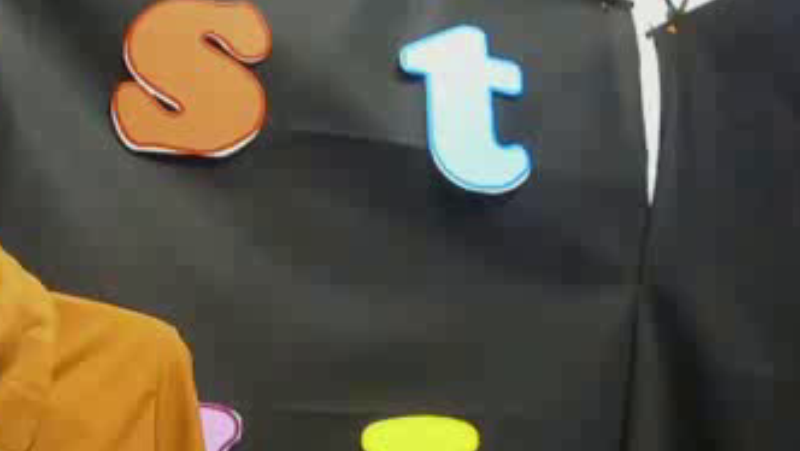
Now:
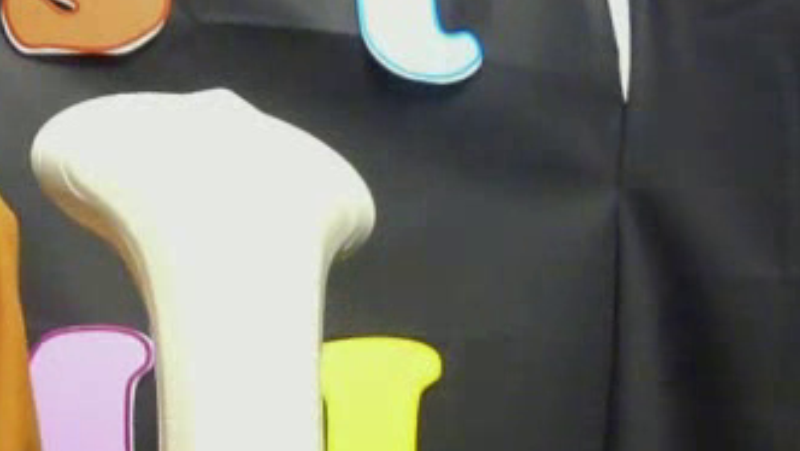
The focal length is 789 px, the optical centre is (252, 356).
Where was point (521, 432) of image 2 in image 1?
out of view
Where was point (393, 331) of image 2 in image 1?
[440, 410]
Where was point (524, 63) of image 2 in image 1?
[565, 171]
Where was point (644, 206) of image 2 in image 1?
[660, 304]
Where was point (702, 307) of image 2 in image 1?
[703, 395]
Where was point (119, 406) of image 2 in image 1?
out of view
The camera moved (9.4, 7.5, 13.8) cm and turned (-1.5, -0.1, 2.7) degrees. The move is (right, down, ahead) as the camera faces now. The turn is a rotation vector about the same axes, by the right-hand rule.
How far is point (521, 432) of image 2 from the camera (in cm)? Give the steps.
Same point in image 1: out of view, so can't triangulate
Estimated depth ≈ 94.7 cm
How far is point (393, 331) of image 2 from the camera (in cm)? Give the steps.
Same point in image 1: (440, 410)
Lens distortion: too large to triangulate
Estimated depth ≈ 90.1 cm
